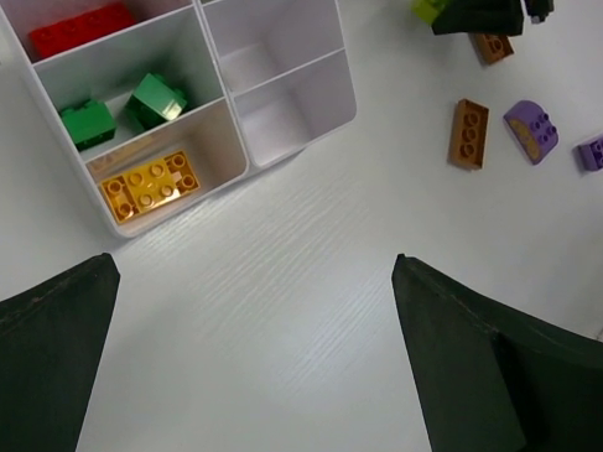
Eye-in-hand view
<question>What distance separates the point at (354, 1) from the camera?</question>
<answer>44.5 cm or so.</answer>
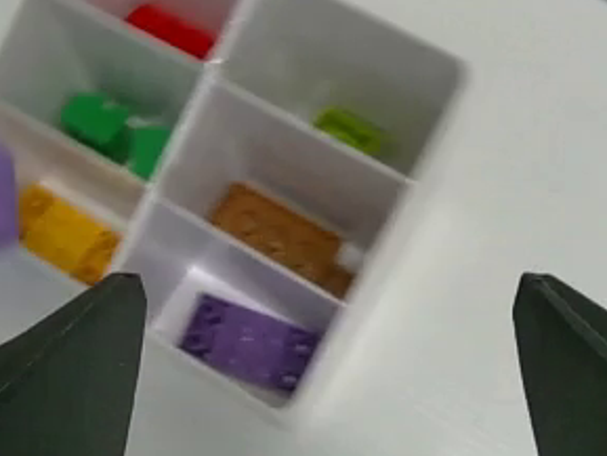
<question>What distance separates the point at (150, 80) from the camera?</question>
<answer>37.9 cm or so.</answer>
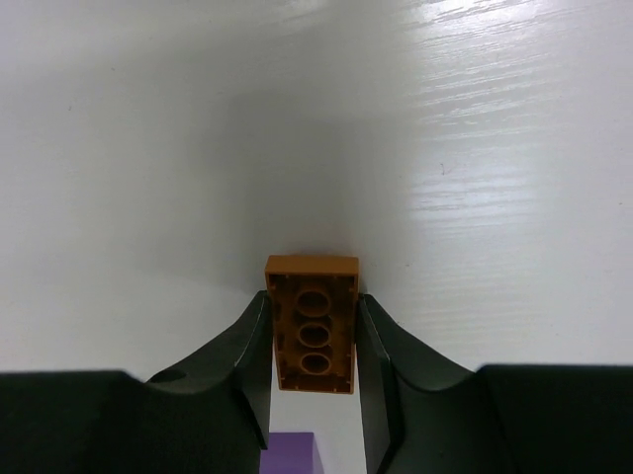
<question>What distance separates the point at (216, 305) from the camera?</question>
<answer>15.9 cm or so.</answer>
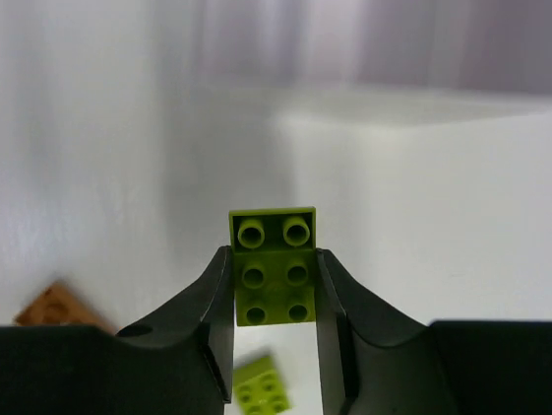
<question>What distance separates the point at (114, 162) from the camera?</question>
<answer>22.9 cm or so.</answer>
